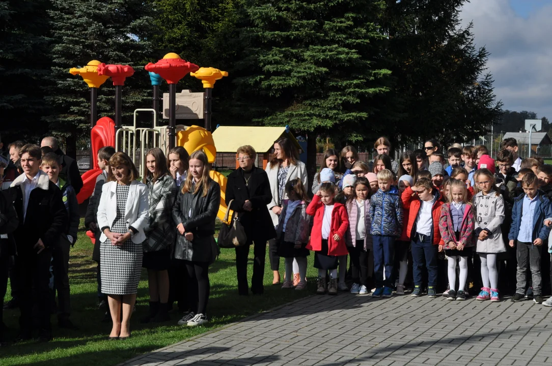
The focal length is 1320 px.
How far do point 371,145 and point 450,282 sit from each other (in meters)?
39.5

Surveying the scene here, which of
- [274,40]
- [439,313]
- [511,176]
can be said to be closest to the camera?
[439,313]

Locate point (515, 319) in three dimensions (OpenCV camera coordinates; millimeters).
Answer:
(2639, 1512, 14499)

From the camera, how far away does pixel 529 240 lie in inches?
642

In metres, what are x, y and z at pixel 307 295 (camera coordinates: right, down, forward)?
(0.41, 1.46, 17.09)

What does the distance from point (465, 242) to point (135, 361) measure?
21.2ft

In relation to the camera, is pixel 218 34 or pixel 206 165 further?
pixel 218 34

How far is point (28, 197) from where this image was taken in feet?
40.9

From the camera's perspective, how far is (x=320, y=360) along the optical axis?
11.2 metres

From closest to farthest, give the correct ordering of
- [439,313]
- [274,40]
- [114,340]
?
[114,340] → [439,313] → [274,40]

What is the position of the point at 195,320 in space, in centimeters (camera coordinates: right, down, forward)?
(-84, 143, 1369)

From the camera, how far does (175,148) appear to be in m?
14.7

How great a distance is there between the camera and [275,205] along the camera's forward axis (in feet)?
59.9

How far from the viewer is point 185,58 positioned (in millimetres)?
64104

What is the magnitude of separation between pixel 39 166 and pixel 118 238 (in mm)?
1491

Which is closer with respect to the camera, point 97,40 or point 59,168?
point 59,168

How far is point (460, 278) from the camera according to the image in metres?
16.8

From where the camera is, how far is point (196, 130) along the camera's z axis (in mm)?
31078

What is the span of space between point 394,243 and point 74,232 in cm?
489

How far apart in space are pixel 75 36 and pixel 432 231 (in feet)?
138

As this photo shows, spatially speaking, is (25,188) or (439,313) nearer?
(25,188)

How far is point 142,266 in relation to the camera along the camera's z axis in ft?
43.8

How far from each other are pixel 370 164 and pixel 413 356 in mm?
11694
